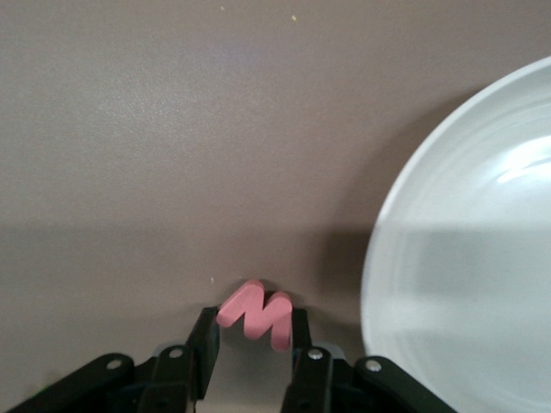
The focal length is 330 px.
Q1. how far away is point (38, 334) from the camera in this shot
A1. About 17.4cm.

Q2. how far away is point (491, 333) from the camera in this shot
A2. About 15.3cm.

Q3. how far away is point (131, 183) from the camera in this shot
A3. About 16.4cm.

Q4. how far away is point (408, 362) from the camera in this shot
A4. About 15.2cm.

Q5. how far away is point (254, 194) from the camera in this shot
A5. About 16.0cm.

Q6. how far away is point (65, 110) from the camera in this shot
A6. About 16.3cm.

